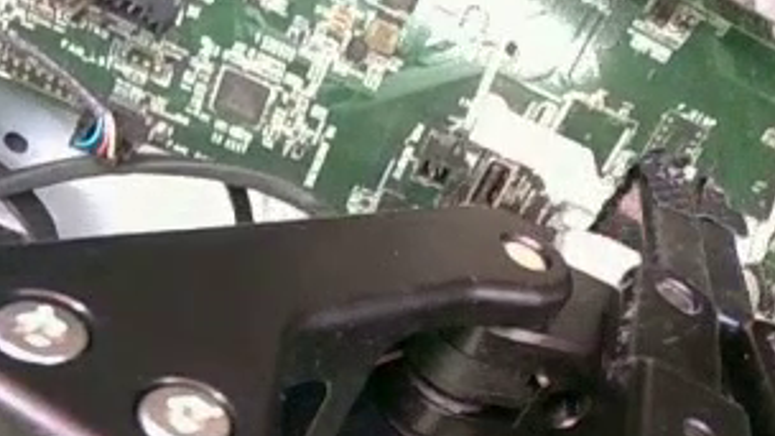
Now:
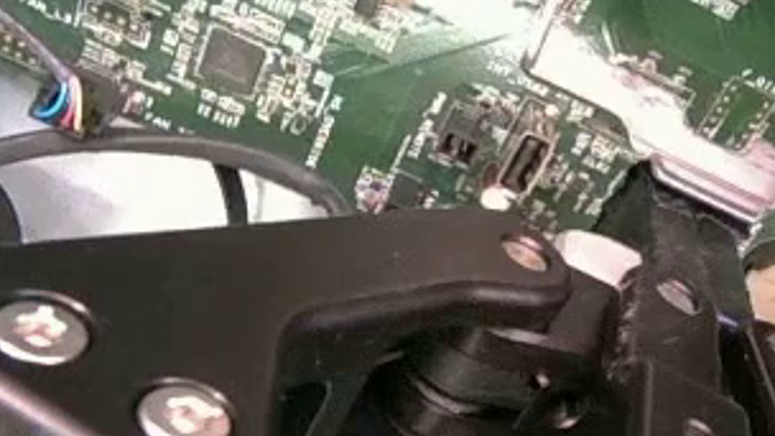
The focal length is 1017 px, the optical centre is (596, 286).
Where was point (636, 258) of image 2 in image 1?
moved
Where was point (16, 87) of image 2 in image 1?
[57, 119]
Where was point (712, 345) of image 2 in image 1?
on the gripper
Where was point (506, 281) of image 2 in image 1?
on the gripper
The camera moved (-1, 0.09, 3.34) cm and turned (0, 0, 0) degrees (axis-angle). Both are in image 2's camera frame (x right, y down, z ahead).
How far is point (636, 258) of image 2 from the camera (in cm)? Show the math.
Match in image 1: it moved, so can't triangulate
Depth: about 13.8 cm
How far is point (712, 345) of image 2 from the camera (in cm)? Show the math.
Match in image 1: it moves with the camera, so can't triangulate
Depth: about 12.0 cm
